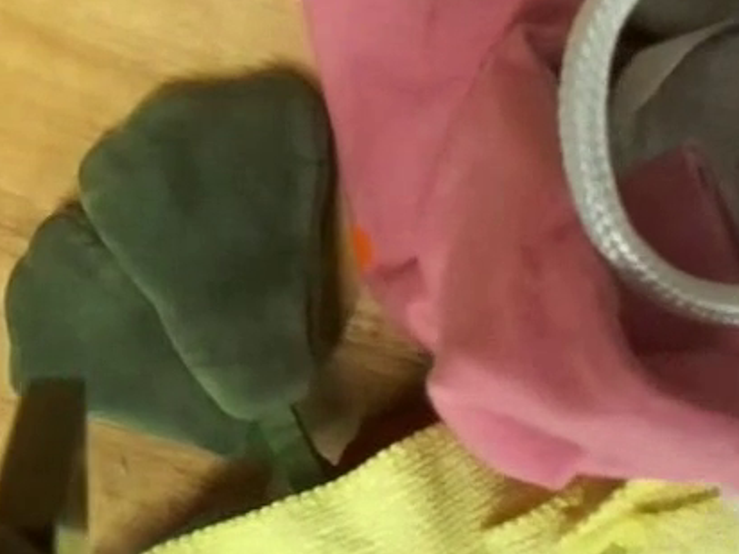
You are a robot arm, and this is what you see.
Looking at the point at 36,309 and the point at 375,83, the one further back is the point at 36,309.
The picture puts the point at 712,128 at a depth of 25.4 centimeters.
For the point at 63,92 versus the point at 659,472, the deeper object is the point at 63,92.
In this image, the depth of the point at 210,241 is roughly 31.5 centimeters.
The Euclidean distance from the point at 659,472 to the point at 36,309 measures 17.6 centimeters.
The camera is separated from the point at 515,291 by 22.7 centimeters.
